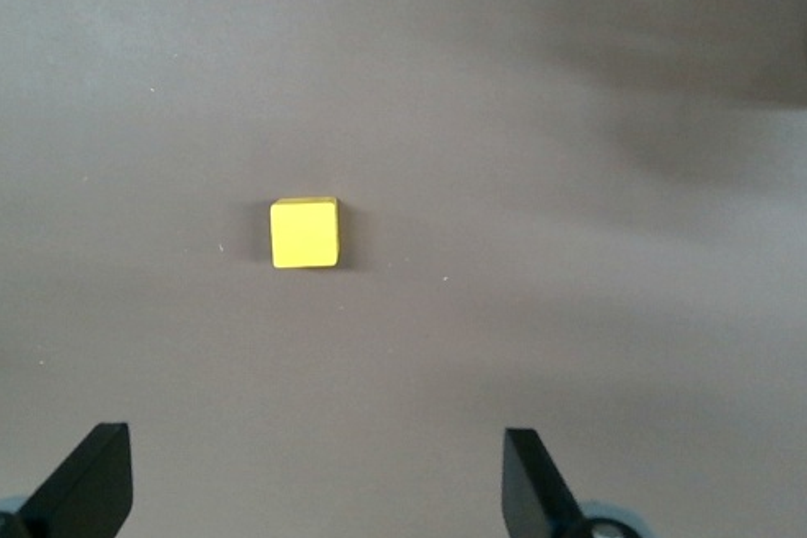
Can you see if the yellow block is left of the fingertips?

yes

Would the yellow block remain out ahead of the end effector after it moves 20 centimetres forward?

yes

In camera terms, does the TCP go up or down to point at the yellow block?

up

